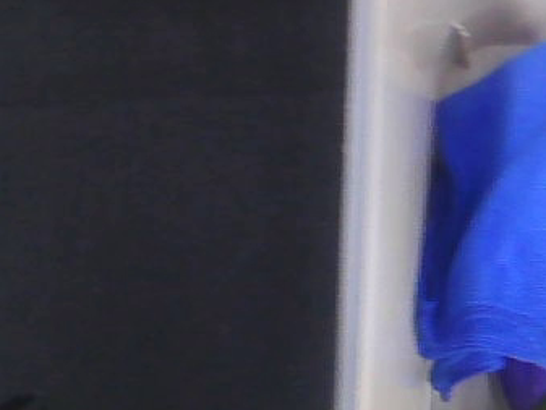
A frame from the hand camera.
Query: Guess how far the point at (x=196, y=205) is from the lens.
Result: Approximately 45.2 centimetres.
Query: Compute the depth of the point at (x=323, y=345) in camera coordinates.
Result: I'd say 41.3 centimetres.
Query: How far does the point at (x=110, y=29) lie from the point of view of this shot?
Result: The depth is 49.4 centimetres.
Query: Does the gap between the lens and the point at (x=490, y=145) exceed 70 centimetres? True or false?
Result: False.
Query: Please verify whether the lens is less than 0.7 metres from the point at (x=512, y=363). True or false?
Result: True.
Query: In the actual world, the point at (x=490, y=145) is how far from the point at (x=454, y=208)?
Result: Best guess: 3.2 centimetres.
